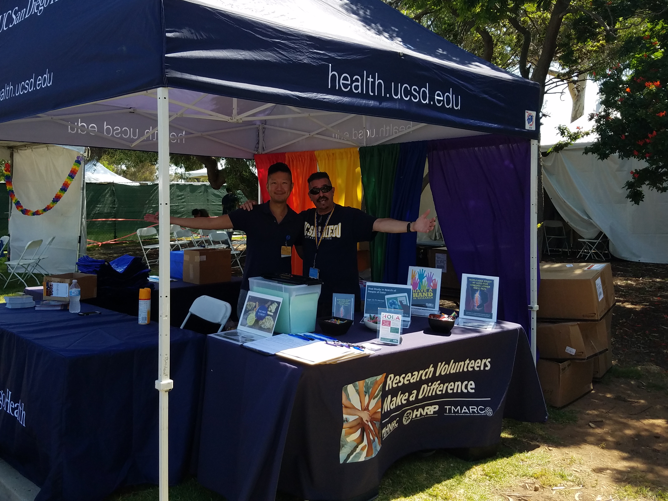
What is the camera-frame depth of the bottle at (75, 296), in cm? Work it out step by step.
Edge pixels: (74, 279), (74, 312)
True size across the view ≈ 21.5 cm
Size in pixels = 312 - 279 = 33 px
Focal length ≈ 620 px
Distance from the camera = focal length × true size / size in pixels = 620 × 21.5 / 33 = 403.9 cm
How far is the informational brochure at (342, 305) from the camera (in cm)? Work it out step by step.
Edge pixels: (343, 293), (343, 318)
True size across the view ≈ 14.2 cm
Size in pixels = 318 - 293 = 25 px
Distance from the camera = focal length × true size / size in pixels = 620 × 14.2 / 25 = 352.2 cm
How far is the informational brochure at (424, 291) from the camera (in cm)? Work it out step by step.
Edge pixels: (424, 267), (424, 315)
True size across the view ≈ 30.2 cm
Size in pixels = 315 - 267 = 48 px
Distance from the camera = focal length × true size / size in pixels = 620 × 30.2 / 48 = 390.1 cm
